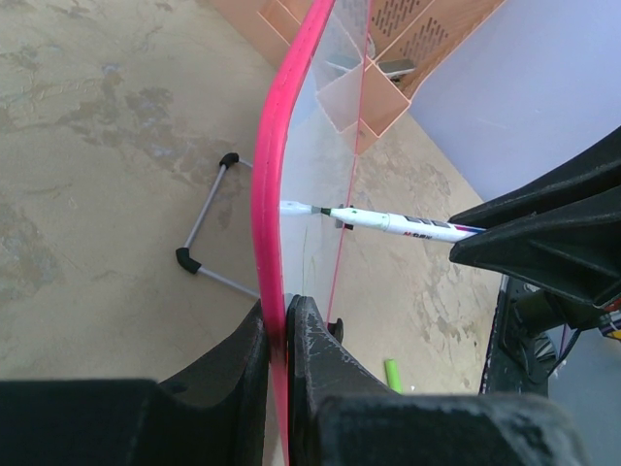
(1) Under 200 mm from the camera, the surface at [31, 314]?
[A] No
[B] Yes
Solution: A
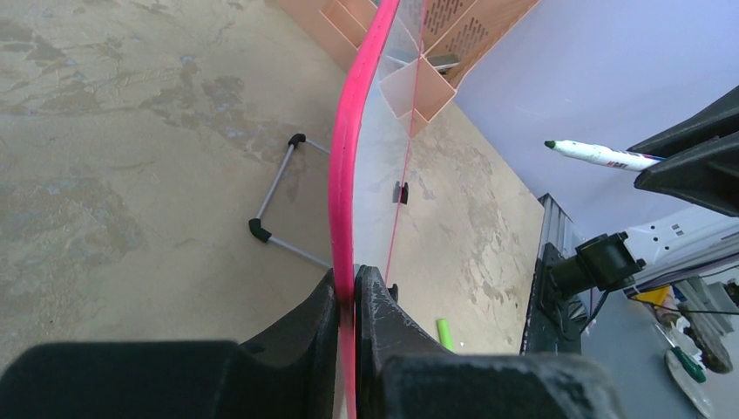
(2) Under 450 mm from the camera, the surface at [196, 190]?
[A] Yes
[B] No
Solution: A
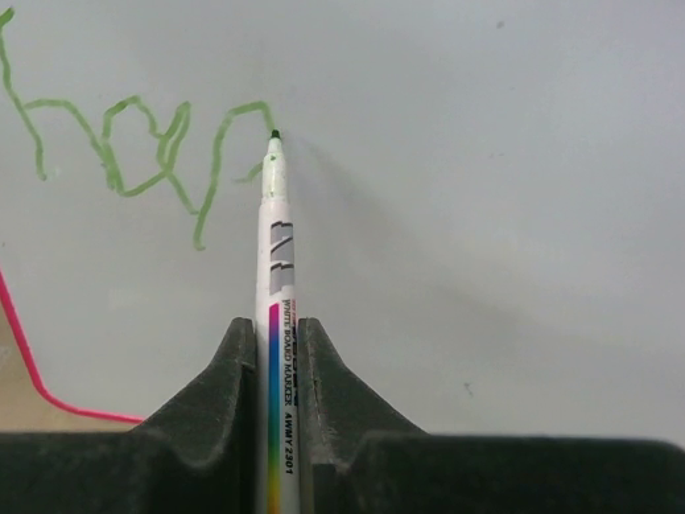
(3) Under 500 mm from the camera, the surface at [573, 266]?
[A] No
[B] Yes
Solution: B
